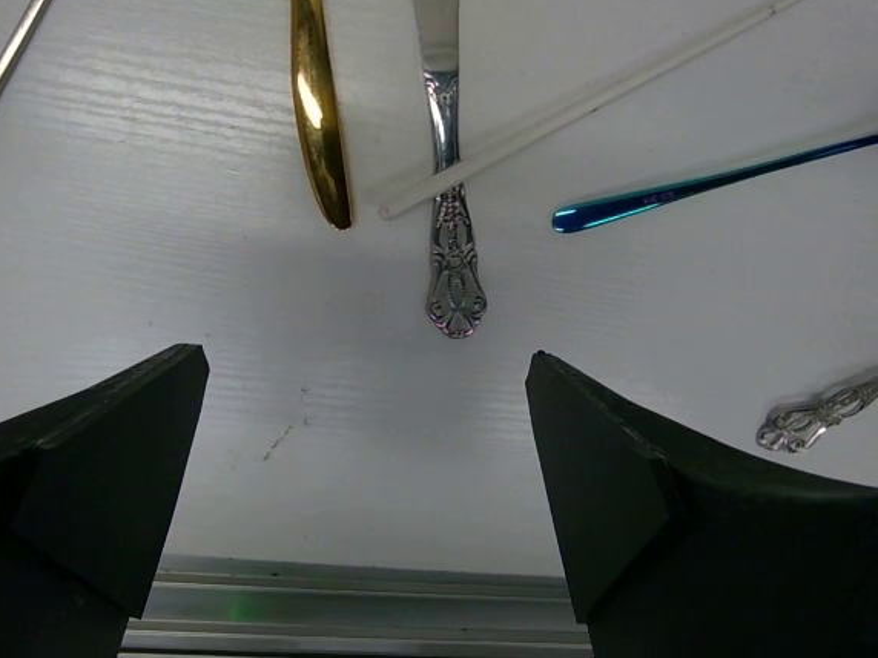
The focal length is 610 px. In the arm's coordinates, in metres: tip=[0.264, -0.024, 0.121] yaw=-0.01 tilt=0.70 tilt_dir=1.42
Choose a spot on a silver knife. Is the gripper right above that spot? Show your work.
Silver knife: pixel (439, 120)
Where the gripper would land: (342, 283)
Gap right in the picture ≈ 0.040 m
Gap up in the picture ≈ 0.068 m
Picture right, in the arm's axes = (cos(yaw), sin(yaw)) = (cos(-0.01), sin(-0.01)) = (1.000, -0.010)
Picture up, in the arm's axes = (-sin(yaw), cos(yaw)) = (0.010, 1.000)
Move = gap right × picture right + gap up × picture up = 0.040 × (1.000, -0.010) + 0.068 × (0.010, 1.000) = (0.041, 0.068) m
Goal = tip + move = (0.264, -0.024) + (0.041, 0.068) = (0.305, 0.044) m
Length of the move = √(0.041² + 0.068²) = 0.079 m
Lined up (within 0.02 m)? 0.079 ≥ 0.02, so no
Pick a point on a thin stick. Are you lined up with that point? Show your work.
Thin stick: pixel (623, 86)
Where the gripper would land: (342, 283)
Gap right in the picture ≈ 0.118 m
Gap up in the picture ≈ 0.083 m
Picture right, in the arm's axes = (cos(yaw), sin(yaw)) = (cos(-0.01), sin(-0.01)) = (1.000, -0.010)
Picture up, in the arm's axes = (-sin(yaw), cos(yaw)) = (0.010, 1.000)
Move = gap right × picture right + gap up × picture up = 0.118 × (1.000, -0.010) + 0.083 × (0.010, 1.000) = (0.119, 0.082) m
Goal = tip + move = (0.264, -0.024) + (0.119, 0.082) = (0.383, 0.058) m
Length of the move = √(0.119² + 0.082²) = 0.145 m
Lined up (within 0.02 m)? 0.145 ≥ 0.02, so no
